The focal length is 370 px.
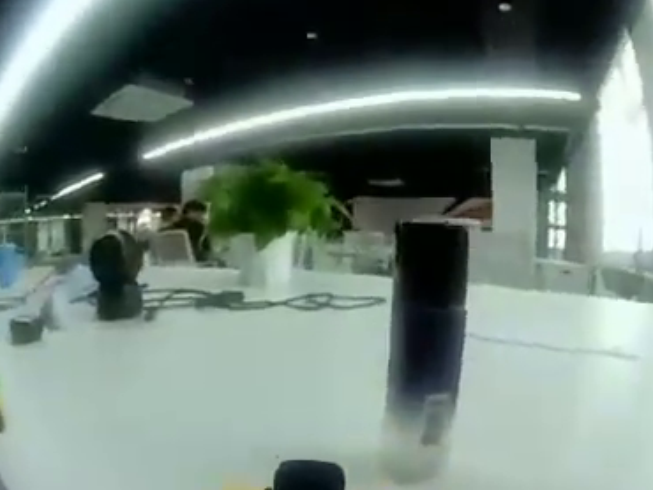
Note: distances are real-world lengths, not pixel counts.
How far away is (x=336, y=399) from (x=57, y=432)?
0.668ft

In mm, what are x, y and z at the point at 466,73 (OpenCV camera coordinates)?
(1416, -1844, 3418)

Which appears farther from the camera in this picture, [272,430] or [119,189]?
[119,189]

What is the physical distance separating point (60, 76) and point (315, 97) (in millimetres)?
2766

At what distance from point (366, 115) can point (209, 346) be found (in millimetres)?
4535

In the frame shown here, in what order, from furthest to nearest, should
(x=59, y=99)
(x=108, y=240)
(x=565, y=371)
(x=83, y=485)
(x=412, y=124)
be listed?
(x=412, y=124) > (x=59, y=99) > (x=108, y=240) > (x=565, y=371) > (x=83, y=485)

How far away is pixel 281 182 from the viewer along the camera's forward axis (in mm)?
859

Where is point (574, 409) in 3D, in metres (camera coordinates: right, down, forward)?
(0.188, 0.113, 0.216)

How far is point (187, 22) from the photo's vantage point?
8.335 feet

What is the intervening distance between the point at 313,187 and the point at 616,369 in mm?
743

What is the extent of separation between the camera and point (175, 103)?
3614 mm

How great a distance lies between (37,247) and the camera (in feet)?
14.041

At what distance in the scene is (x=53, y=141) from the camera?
399.0 centimetres

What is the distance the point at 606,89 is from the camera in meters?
2.895

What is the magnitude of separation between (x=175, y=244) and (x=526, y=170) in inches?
182.15

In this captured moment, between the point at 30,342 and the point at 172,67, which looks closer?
the point at 30,342

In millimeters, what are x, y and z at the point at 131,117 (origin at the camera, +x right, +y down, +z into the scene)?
(-2198, -1576, 3749)

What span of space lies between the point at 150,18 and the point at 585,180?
4939mm

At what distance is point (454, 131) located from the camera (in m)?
5.017

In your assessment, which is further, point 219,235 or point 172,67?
point 172,67

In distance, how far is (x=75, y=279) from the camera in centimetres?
74.5

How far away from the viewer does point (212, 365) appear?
1.085 ft

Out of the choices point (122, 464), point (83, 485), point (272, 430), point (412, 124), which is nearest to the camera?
point (83, 485)
